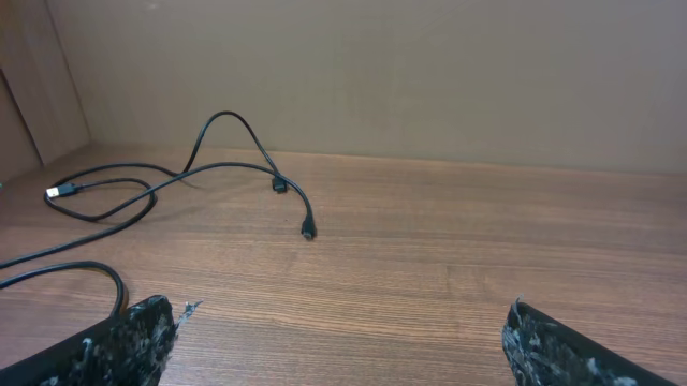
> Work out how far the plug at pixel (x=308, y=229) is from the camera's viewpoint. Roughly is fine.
around 16 inches
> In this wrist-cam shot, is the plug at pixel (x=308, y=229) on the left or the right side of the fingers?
left
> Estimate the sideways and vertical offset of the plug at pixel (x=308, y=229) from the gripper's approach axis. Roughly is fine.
left 2 inches, then down 6 inches
